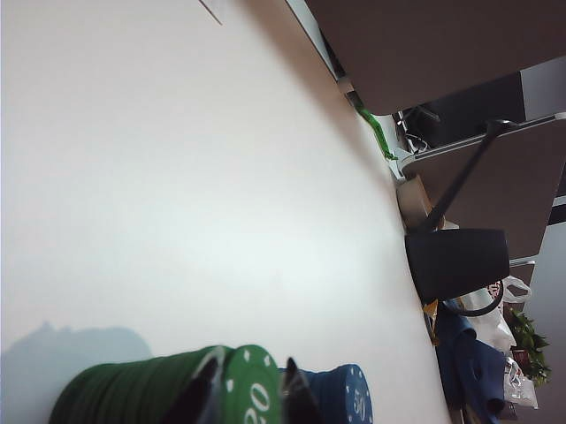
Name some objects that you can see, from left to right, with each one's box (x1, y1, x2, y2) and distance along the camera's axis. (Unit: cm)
1. green plastic object: [356, 106, 398, 160], 79.4 cm
2. black desk lamp: [405, 120, 516, 303], 75.5 cm
3. white plastic bag: [460, 288, 516, 352], 92.6 cm
4. white plastic bag: [502, 276, 532, 303], 167.3 cm
5. white plastic bag: [504, 357, 539, 409], 100.9 cm
6. green potted plant: [509, 309, 551, 386], 164.8 cm

